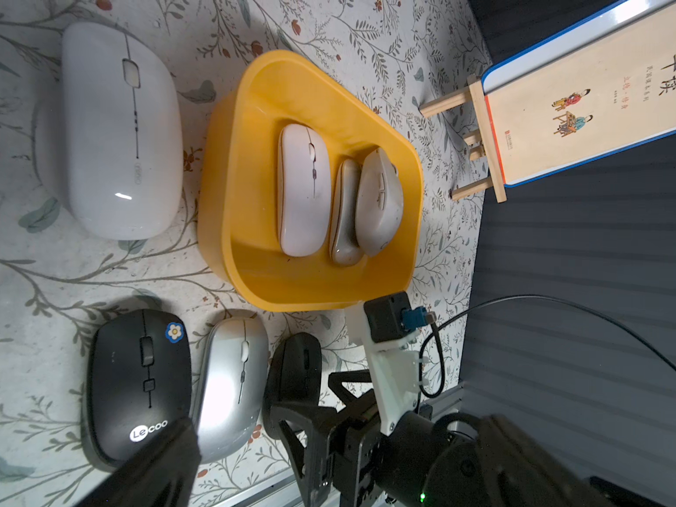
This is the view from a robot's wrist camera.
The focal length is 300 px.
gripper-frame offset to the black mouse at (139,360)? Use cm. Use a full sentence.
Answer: The hand-frame displacement from the fingertips to the black mouse at (139,360) is 11.9 centimeters left, 4.3 centimeters down and 7.3 centimeters forward.
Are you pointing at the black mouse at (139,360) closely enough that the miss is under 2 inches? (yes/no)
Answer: no
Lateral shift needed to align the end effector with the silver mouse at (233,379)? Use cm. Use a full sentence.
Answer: Taken left-right from the claw, the silver mouse at (233,379) is located 7.9 centimeters left.
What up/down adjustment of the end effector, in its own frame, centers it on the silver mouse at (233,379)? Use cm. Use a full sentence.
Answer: In the tool frame, the vertical correction needed to align with the silver mouse at (233,379) is 8.9 centimeters down.
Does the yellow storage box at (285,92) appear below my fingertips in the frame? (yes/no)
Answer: No.
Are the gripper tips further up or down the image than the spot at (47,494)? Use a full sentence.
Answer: In the image, the gripper tips appear further up.
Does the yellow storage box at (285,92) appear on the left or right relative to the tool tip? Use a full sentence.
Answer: With respect to the fingers, the yellow storage box at (285,92) is located on the left.
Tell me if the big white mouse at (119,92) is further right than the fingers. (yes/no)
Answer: no
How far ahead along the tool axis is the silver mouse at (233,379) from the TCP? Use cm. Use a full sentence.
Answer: The gripper's remaining advance to be level with the silver mouse at (233,379) is 10.2 centimeters.
